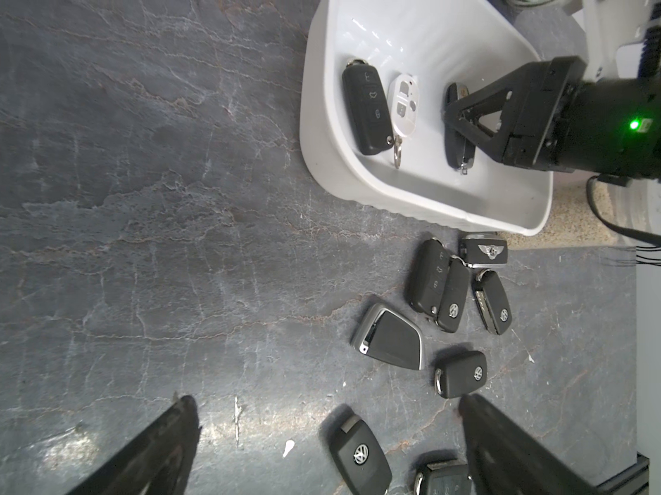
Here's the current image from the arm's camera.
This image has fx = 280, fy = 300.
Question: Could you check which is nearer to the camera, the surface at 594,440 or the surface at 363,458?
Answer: The surface at 363,458 is the nearer one.

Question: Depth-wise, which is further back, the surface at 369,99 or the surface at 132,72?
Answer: My answer is the surface at 369,99.

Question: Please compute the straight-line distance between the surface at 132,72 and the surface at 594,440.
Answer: About 0.721 metres, straight-line.

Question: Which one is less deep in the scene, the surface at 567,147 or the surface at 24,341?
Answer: Should be the surface at 24,341.

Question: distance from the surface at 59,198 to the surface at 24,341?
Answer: Around 0.066 metres.

